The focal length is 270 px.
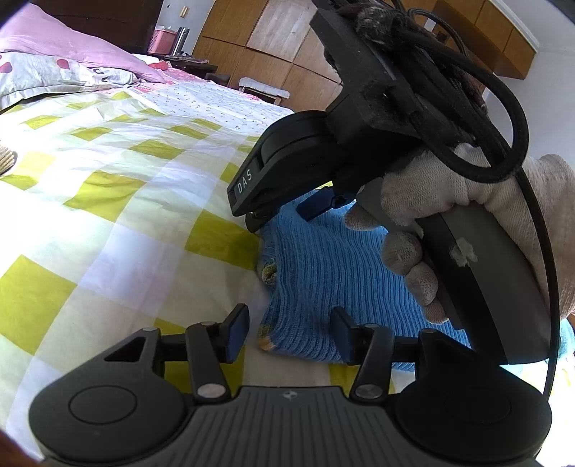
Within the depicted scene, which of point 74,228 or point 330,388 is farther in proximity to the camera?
point 74,228

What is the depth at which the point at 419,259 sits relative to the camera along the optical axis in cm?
11.3

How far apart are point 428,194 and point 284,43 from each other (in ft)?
7.459

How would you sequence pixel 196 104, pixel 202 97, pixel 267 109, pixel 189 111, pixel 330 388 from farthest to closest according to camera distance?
pixel 267 109
pixel 202 97
pixel 196 104
pixel 189 111
pixel 330 388

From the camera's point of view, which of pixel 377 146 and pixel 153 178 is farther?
pixel 153 178

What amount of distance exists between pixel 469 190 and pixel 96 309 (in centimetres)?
18.7

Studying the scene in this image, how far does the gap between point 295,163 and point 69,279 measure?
0.485ft

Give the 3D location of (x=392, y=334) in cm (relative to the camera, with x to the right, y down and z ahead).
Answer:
(3.8, 3.2, 9.1)

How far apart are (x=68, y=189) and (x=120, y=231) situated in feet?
0.245

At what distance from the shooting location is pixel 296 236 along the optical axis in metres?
0.209

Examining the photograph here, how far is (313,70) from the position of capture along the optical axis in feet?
5.942

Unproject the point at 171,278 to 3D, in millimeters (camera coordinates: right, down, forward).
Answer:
(-76, 19, 159)

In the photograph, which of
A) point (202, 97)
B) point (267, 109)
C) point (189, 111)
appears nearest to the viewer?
point (189, 111)

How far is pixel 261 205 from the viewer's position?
16.1 centimetres

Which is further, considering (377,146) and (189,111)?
(189,111)

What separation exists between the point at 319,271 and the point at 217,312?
76 millimetres

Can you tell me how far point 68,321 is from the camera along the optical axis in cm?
10.4

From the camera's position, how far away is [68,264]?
0.127 meters

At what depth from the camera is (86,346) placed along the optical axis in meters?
0.101

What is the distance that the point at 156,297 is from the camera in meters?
0.146

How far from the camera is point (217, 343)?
9.7 cm

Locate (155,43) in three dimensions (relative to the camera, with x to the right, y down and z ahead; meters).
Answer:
(-0.706, -1.083, 0.961)

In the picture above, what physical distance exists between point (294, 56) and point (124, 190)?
2.175 m
